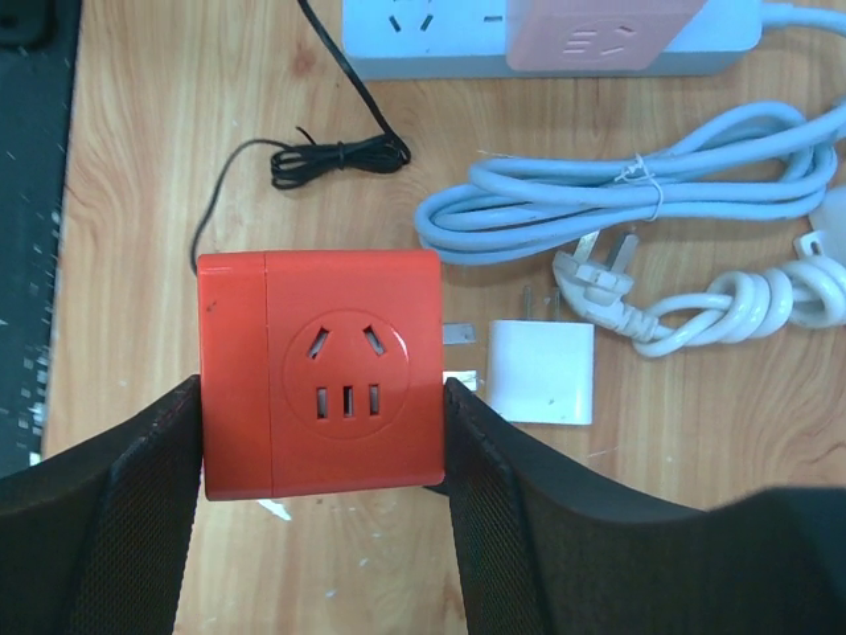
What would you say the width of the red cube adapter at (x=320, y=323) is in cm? 5.7 cm
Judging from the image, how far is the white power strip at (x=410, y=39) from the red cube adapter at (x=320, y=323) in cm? 16.6 cm
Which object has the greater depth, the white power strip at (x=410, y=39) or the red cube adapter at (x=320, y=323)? the white power strip
